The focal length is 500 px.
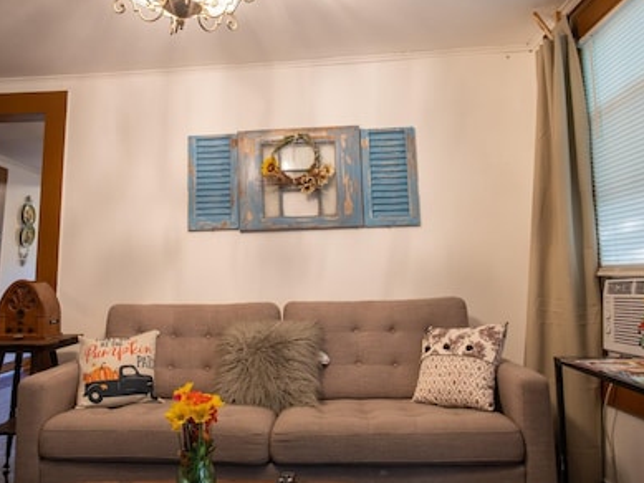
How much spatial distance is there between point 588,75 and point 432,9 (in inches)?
32.6

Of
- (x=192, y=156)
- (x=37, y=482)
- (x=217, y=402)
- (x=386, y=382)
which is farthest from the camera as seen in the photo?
(x=192, y=156)

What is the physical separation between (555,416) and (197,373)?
5.62 ft

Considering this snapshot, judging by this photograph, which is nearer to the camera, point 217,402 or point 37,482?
point 217,402

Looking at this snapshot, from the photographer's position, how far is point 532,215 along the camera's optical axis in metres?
2.71

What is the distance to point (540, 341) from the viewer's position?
263 cm

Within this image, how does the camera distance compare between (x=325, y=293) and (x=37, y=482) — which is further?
(x=325, y=293)

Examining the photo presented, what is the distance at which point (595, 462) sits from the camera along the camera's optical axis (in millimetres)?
2379

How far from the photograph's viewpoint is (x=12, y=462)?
2.82m

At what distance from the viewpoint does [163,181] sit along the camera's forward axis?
9.98ft

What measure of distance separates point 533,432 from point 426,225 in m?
1.26

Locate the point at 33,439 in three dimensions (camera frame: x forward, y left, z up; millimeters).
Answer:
(2036, 1227, -835)

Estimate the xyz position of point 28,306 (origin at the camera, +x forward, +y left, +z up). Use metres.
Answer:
(2.55, 1.58, -0.35)

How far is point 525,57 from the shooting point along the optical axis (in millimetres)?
3039

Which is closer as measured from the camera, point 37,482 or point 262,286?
point 37,482

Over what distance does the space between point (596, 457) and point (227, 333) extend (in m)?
1.76

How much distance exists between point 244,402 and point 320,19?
6.50 ft

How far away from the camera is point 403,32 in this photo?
2.80 meters

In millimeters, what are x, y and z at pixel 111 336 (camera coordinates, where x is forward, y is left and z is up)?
(2641, 1158, -516)

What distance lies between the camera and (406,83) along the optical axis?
10.0ft

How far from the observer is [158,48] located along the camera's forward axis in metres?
2.81

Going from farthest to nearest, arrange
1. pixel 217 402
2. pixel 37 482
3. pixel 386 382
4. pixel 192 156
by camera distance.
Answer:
pixel 192 156 > pixel 386 382 > pixel 37 482 > pixel 217 402

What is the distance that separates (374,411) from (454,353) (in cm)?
47
